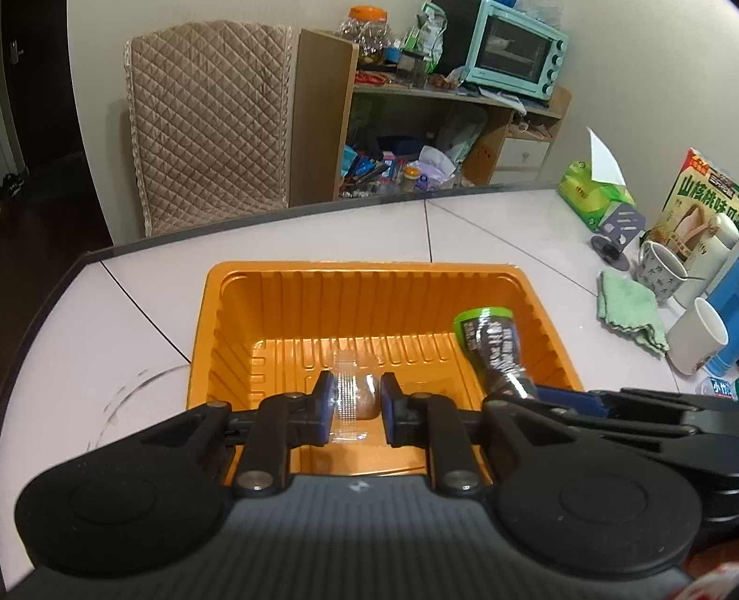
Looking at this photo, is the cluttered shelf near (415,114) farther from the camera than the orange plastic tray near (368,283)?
yes
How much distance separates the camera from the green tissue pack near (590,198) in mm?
about 538 mm
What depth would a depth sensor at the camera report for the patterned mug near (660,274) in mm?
about 409 mm
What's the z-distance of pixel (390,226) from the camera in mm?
about 437 mm
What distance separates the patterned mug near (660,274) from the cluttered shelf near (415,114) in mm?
about 1123 mm
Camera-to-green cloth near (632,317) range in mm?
about 370 mm
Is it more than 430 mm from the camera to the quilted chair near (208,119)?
yes
